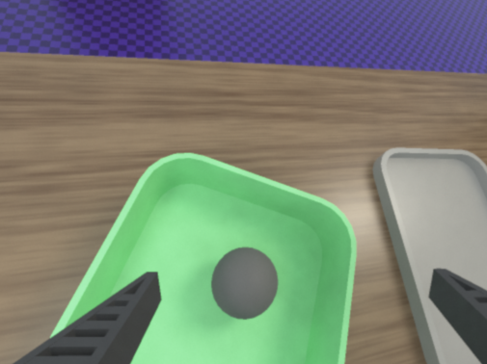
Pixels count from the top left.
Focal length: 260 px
Per the wrist feed, pointing the jaws at the bin at 188,323 needs a move down.
The approach-axis offset between the TCP and the bin at 188,323 is 10.3 cm.
The side of the gripper that the bin at 188,323 is on is the left.
Distance from the claw tips to the ball is estimated at 11.5 cm.
